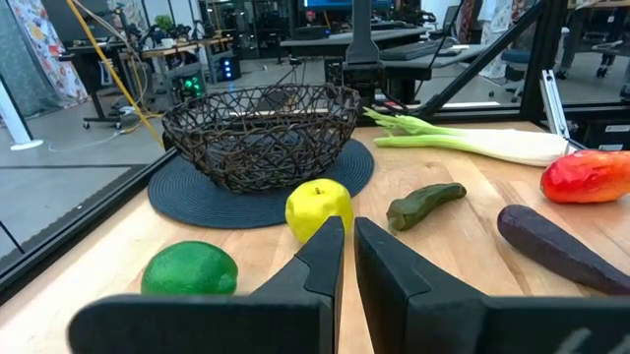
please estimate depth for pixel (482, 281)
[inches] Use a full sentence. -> In camera coordinates, pixel (482, 281) has a depth of 11.3in.
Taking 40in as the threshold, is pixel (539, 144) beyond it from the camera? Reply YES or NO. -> NO.
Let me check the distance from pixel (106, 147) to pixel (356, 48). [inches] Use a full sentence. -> The vector from pixel (106, 147) to pixel (356, 48) has a length of 141.5in.
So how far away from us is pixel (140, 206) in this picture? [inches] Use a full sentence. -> The distance from the camera to pixel (140, 206) is 18.0in.
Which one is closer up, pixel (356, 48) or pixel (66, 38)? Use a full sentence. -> Depth-wise, of pixel (356, 48) and pixel (66, 38), the nearer is pixel (356, 48).
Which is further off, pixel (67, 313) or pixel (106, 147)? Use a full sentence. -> Between pixel (106, 147) and pixel (67, 313), the one that lies farther from the camera is pixel (106, 147).
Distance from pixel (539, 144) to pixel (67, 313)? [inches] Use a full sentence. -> Going straight from pixel (67, 313) to pixel (539, 144) covers 24.8in.
